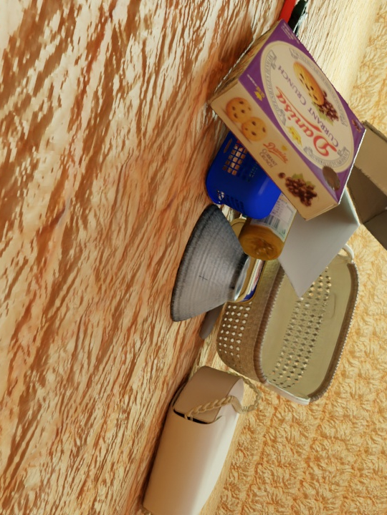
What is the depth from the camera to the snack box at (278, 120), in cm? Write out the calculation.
Opposite edges: (238, 60), (344, 192)
Actual size across the view ≈ 16.0 cm
Size in pixels = sqrt((344 - 238)^2 + (192 - 60)^2) = 169 px
Focal length ≈ 660 px
Depth = focal length * actual size / size in pixels = 660 * 16.0 / 169 = 62.5 cm
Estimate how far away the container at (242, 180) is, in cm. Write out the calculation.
Opposite edges: (217, 152), (269, 215)
Actual size across the view ≈ 8.5 cm
Size in pixels = sqrt((269 - 217)^2 + (215 - 152)^2) = 82 px
Depth = focal length * actual size / size in pixels = 660 * 8.5 / 82 = 68.4 cm
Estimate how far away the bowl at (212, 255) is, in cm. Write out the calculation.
Opposite edges: (216, 205), (175, 321)
Actual size across the view ≈ 13.6 cm
Size in pixels = sqrt((216 - 175)^2 + (321 - 205)^2) = 123 px
Depth = focal length * actual size / size in pixels = 660 * 13.6 / 123 = 73.0 cm
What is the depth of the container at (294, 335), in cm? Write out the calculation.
Opposite edges: (278, 262), (278, 394)
Actual size across the view ≈ 20.2 cm
Size in pixels = 394 - 262 = 132 px
Depth = focal length * actual size / size in pixels = 660 * 20.2 / 132 = 101.0 cm
